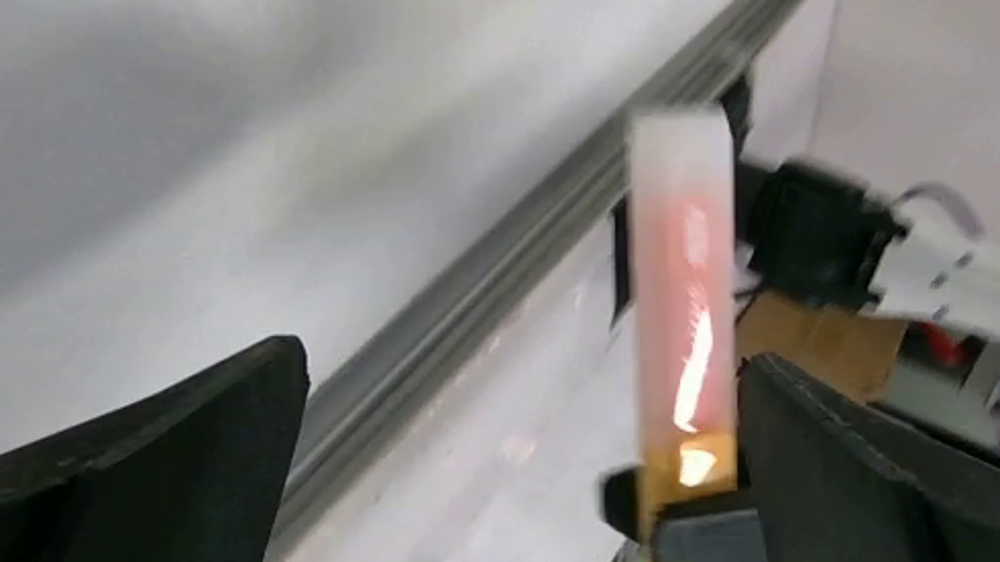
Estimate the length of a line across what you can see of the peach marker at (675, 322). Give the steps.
Actual span ≈ 2.4 cm
Endpoints: (635, 323), (733, 322)
Span in pixels = √((733 − 635)² + (323 − 322)²) = 98 px
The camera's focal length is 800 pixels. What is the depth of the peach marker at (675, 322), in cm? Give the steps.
Depth = focal length × actual span / span in pixels = 800 × 2.4 / 98 = 19.6 cm
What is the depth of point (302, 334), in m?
0.315
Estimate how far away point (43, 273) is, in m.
0.216
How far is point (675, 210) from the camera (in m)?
0.191
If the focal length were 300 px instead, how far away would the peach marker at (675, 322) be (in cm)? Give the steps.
Depth = focal length × actual span / span in pixels = 300 × 2.4 / 98 = 7.3 cm
